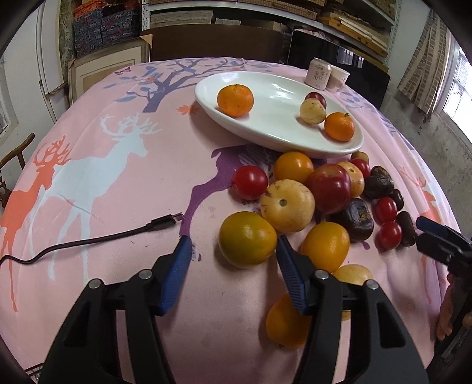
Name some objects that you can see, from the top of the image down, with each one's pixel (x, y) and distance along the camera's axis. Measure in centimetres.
white can: [319, 71]; 37.5 cm
white paper cup: [338, 77]; 38.4 cm
orange fruit: [236, 100]; 19.8 cm
pale yellow round fruit: [311, 111]; 21.5 cm
white oval plate: [274, 122]; 22.9 cm
orange fruit: [338, 126]; 20.3 cm
red cherry tomato: [362, 165]; 17.9 cm
orange fruit: [296, 166]; 14.9 cm
red cherry tomato: [249, 182]; 14.4 cm
dark brown wrinkled fruit: [376, 187]; 16.0 cm
pale yellow round fruit: [288, 205]; 12.3 cm
red cherry tomato: [386, 209]; 14.8 cm
dark brown wrinkled fruit: [356, 218]; 13.3 cm
orange fruit: [246, 240]; 10.3 cm
orange fruit: [327, 244]; 10.6 cm
orange fruit: [285, 326]; 7.6 cm

